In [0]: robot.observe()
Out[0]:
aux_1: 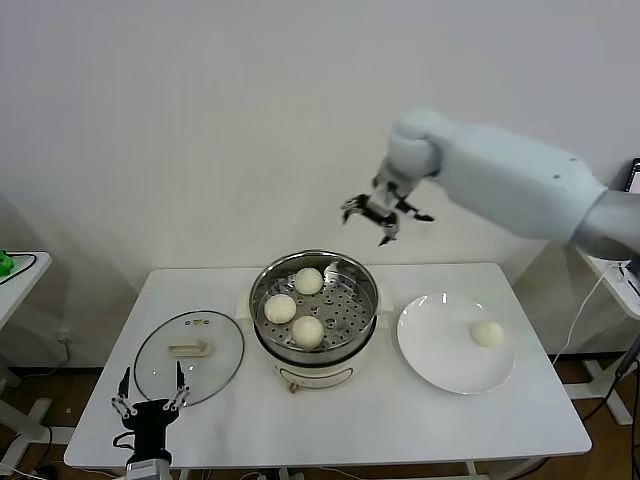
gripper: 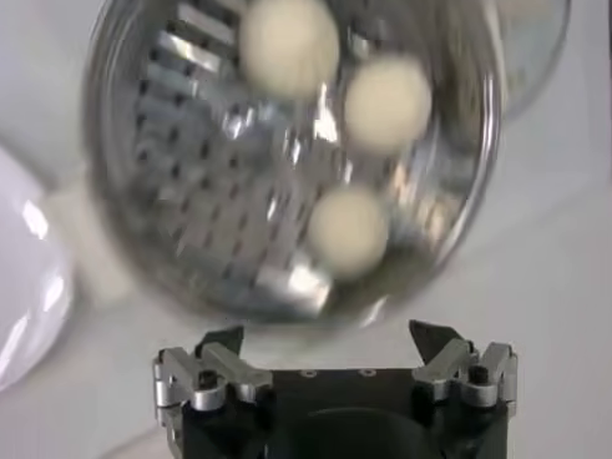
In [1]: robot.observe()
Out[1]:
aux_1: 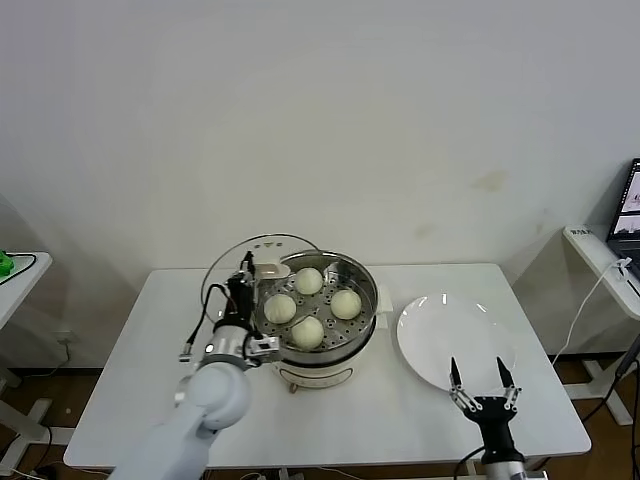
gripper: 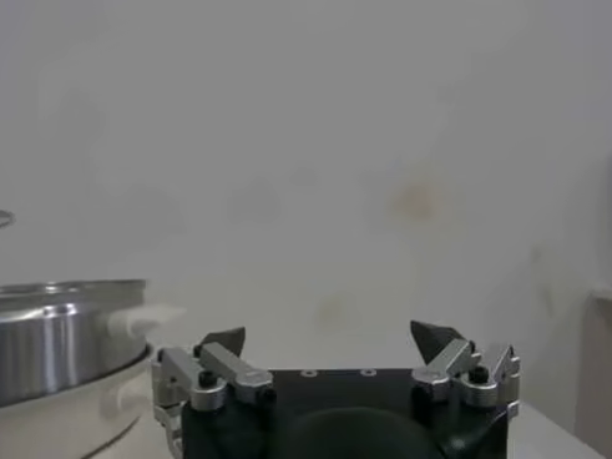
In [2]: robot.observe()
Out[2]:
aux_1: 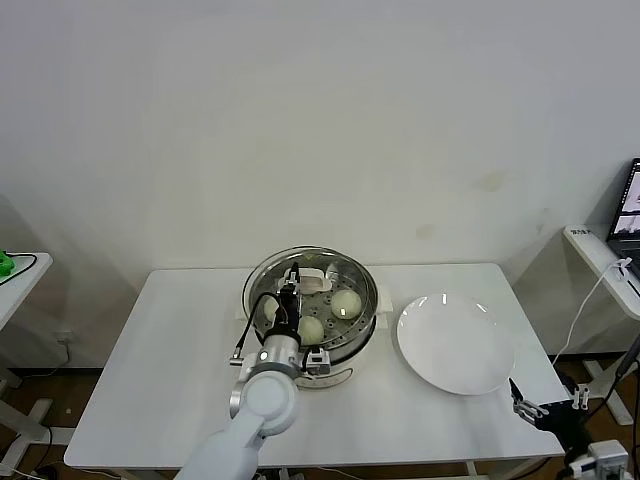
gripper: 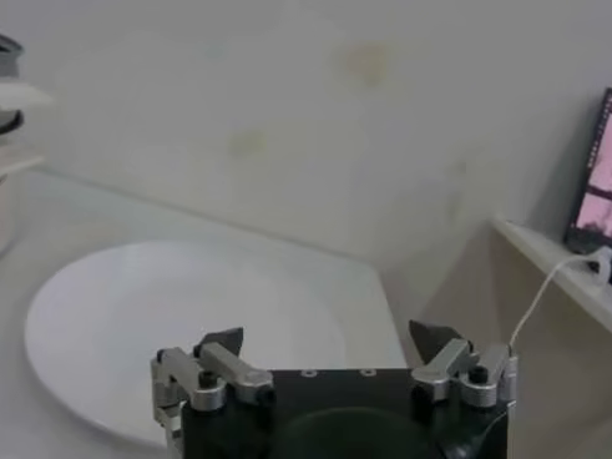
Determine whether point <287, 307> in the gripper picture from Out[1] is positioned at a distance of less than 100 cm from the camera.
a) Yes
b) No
a
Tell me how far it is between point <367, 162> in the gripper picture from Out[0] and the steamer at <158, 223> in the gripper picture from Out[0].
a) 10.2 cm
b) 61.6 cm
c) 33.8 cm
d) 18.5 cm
d
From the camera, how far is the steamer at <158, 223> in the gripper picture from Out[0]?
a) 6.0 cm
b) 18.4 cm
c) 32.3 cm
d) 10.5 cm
c
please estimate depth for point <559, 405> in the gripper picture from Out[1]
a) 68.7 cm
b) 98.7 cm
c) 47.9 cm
a
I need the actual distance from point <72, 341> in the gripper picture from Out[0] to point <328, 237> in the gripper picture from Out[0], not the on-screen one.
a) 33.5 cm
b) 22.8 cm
a
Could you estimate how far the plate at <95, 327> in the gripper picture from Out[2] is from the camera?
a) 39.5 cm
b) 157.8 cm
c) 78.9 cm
a
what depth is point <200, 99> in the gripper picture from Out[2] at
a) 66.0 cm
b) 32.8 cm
a
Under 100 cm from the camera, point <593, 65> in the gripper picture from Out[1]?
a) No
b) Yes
b
